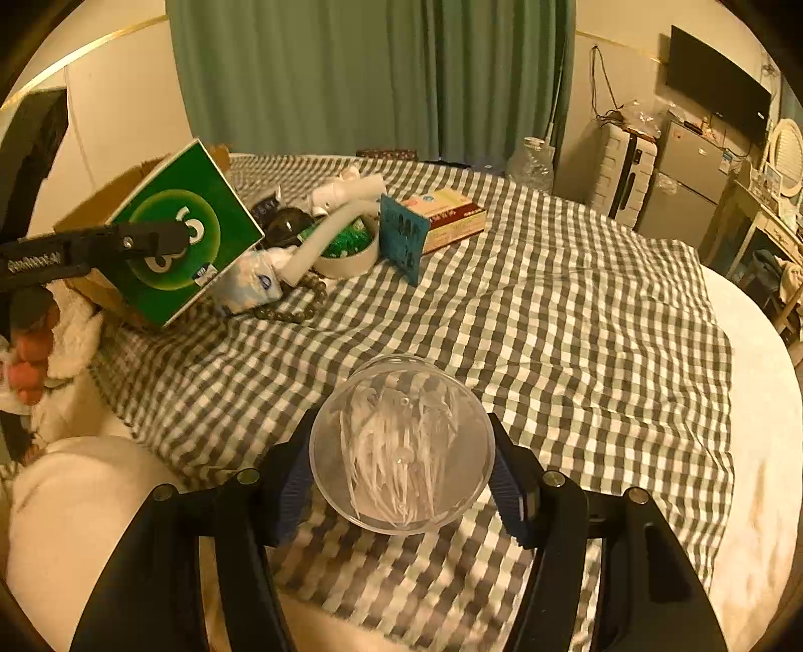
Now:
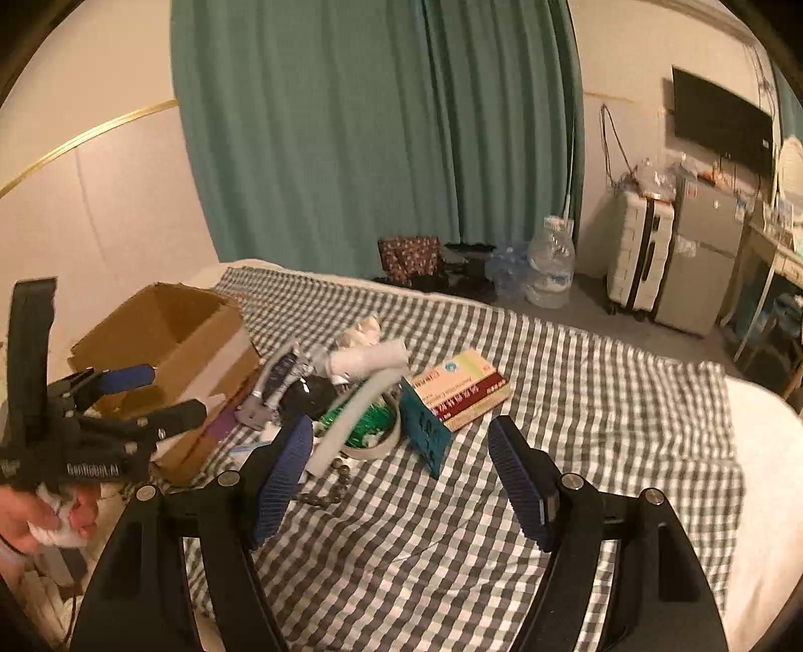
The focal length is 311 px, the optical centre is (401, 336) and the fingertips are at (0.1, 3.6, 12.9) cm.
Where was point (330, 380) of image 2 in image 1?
[310, 213]
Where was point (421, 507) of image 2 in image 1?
[400, 314]
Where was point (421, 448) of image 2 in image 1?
[400, 259]
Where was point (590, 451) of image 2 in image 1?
[569, 275]
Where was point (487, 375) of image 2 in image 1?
[464, 204]
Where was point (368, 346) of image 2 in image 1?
[349, 182]
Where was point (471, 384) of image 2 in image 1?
[448, 209]
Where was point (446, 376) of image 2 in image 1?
[424, 204]
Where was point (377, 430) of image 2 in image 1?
[355, 248]
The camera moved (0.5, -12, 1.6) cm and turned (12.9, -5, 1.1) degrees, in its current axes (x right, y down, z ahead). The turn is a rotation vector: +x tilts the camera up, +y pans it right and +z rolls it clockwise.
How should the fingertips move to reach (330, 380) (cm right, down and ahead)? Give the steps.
Same point in image 1: (310, 213)
Lens distortion: too large to triangulate
Depth by eye ≈ 36.6 cm
Right of the camera ≈ -8.5 cm
Down from the camera ≈ 5.3 cm
From the fingertips = (right, down, depth) − fingertips = (-8.5, 5.3, 36.6) − (0.1, 3.6, 12.9) = (-8.6, 1.7, 23.7) cm
Is that point where the fingertips would close? no
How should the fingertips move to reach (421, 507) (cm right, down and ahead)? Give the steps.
Same point in image 1: (400, 314)
Lens distortion: too large to triangulate
Depth by eye ≈ 26.2 cm
Right of the camera ≈ 1.9 cm
Down from the camera ≈ 16.2 cm
From the fingertips = (right, down, depth) − fingertips = (1.9, 16.2, 26.2) − (0.1, 3.6, 12.9) = (1.8, 12.6, 13.3) cm
Is that point where the fingertips would close? no
